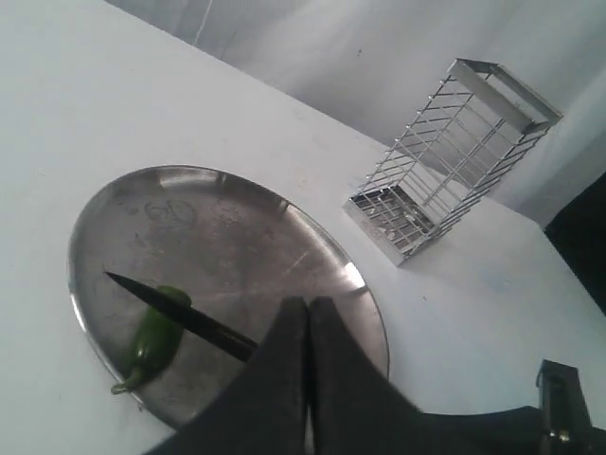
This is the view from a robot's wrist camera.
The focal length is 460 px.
(1) Which way should the wrist camera pan, right or left, to bring the steel plate located at (206, 232) to the middle of the image?
Solution: left
(2) If this photo were printed across a two-page spread, which page would the green vegetable located at (156, 340) be on, right or left?
Solution: left
